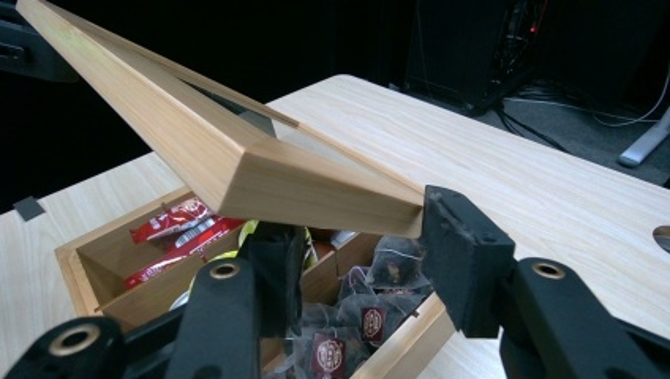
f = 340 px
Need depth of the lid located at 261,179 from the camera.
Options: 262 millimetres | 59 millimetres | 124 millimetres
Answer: 59 millimetres
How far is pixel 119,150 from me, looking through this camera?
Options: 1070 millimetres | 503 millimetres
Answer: 1070 millimetres
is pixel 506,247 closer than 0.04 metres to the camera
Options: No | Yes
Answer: No
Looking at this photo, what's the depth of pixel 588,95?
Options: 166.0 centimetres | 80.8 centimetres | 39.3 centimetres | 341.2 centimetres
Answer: 166.0 centimetres
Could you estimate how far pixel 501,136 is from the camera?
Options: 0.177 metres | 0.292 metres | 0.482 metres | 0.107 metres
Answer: 0.482 metres
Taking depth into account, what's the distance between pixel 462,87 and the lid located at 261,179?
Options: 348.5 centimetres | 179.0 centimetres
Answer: 179.0 centimetres
